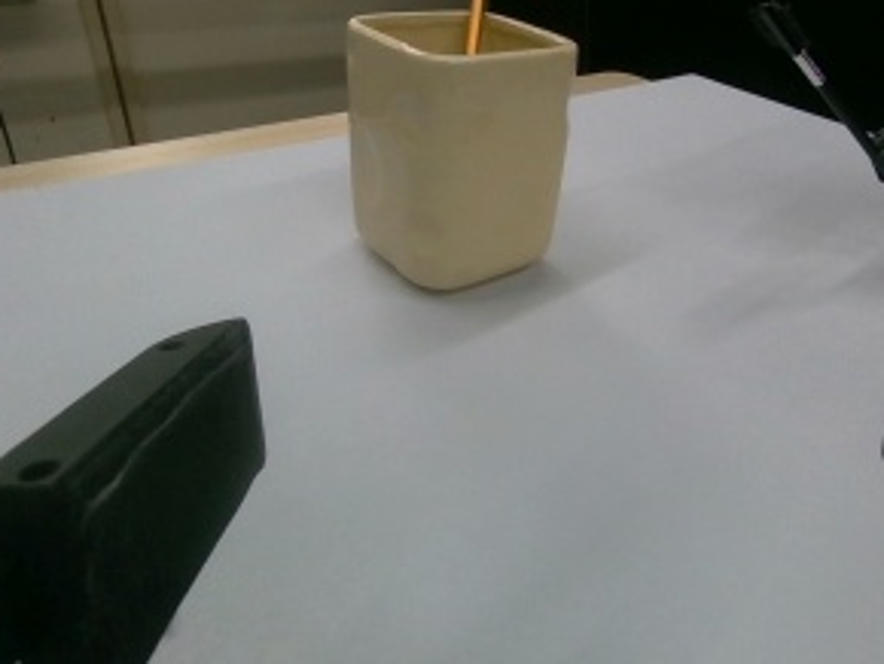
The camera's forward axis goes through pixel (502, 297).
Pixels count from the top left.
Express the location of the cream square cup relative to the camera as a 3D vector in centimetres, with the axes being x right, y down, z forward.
(-1.8, -7.0, 25.8)
